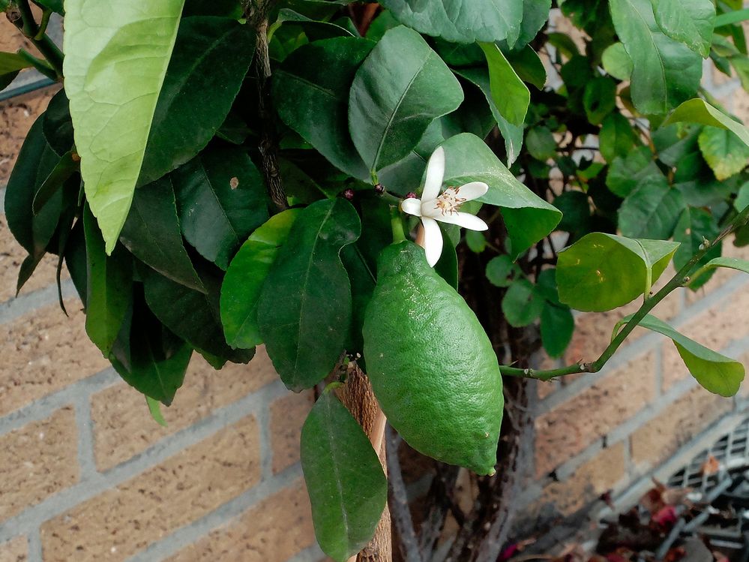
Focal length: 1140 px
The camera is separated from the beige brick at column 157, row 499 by 862 millimetres.
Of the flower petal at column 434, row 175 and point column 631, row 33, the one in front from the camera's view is the flower petal at column 434, row 175.
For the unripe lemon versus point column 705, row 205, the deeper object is point column 705, row 205.
